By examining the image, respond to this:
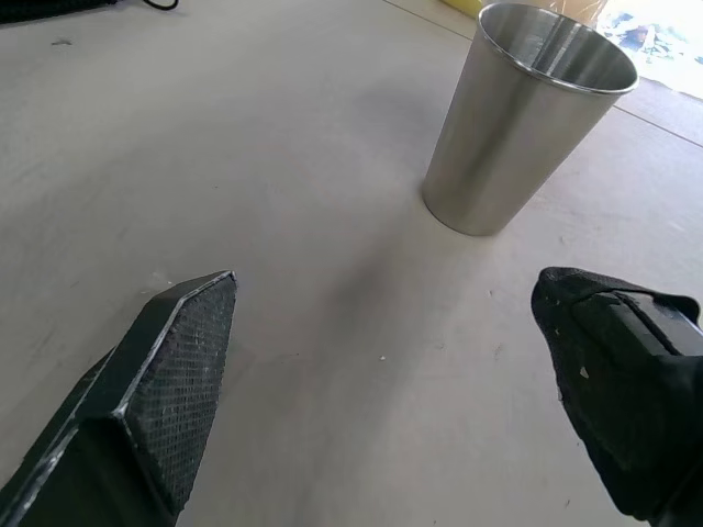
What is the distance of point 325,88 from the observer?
0.250 metres

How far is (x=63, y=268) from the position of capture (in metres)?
0.143

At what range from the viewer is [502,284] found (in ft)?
0.619

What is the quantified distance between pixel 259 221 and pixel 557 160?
123 mm

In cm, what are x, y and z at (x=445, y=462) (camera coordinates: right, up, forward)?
(3.1, -6.1, 13.1)

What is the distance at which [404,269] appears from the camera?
7.12 inches

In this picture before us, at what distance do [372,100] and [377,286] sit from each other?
132 mm

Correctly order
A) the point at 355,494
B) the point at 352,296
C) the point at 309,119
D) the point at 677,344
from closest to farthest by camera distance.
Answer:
1. the point at 677,344
2. the point at 355,494
3. the point at 352,296
4. the point at 309,119

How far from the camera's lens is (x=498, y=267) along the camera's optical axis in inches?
7.67

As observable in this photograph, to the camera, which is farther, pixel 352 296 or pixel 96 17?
pixel 96 17

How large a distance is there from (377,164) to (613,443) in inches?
6.72

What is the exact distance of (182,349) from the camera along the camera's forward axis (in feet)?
0.235

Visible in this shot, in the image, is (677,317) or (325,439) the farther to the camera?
(325,439)

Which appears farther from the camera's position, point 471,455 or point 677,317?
point 471,455

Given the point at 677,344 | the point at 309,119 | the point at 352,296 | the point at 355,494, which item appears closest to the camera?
the point at 677,344

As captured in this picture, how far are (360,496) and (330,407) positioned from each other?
0.026 meters

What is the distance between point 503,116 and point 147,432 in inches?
6.18

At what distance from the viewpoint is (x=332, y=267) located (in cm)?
17.1

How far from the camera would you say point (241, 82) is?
0.769 ft

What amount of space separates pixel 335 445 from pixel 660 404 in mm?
89

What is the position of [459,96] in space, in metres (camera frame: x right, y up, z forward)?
(0.047, 0.068, 0.177)

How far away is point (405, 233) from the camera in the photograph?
7.66 inches

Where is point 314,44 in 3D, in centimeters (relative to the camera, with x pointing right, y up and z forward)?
(-2.0, 14.2, 28.1)
